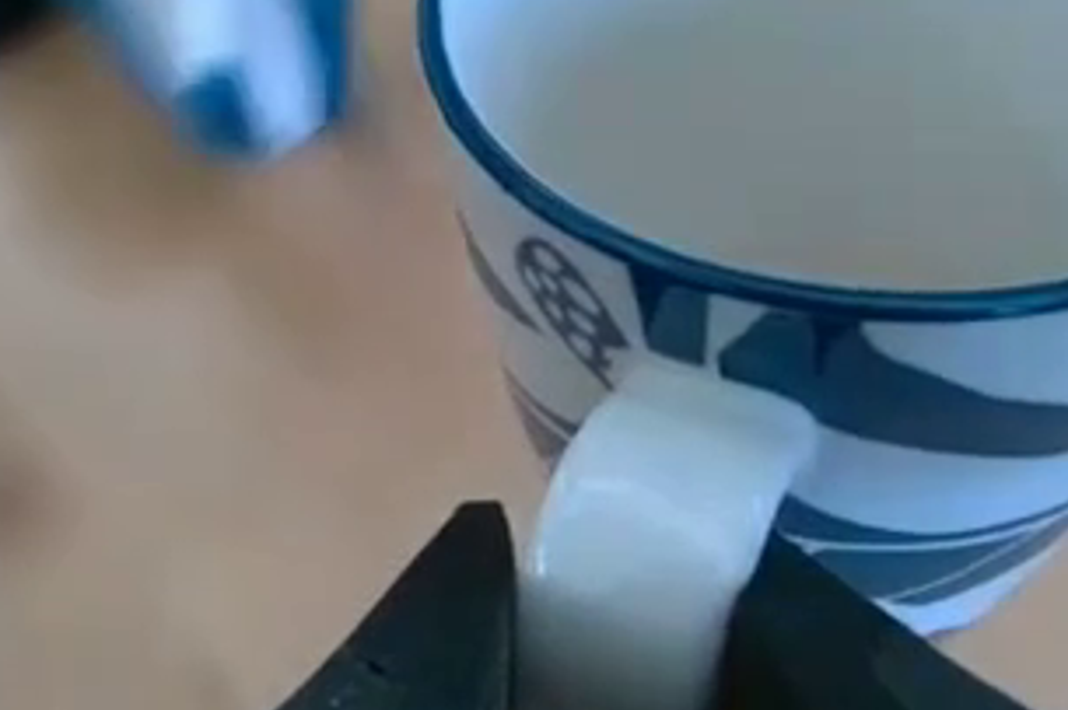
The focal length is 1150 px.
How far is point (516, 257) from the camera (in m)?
0.10
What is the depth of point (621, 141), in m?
0.13
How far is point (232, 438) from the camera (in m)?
0.31
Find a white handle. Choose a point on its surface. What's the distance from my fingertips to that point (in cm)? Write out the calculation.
Where the fingertips would meet: at (576, 557), depth: about 10.9 cm
White handle: at (688, 452), depth: about 9.1 cm
Ahead = object depth - fingertip depth = 9.1 - 10.9 = -1.8 cm
Right of the fingertips: about 0.7 cm
Down from the fingertips: about -1.1 cm
Distance = sqrt(ahead^2 + right^2 + down^2) = sqrt((-1.8)^2 + 0.7^2 + (-1.1)^2) = 2.2 cm
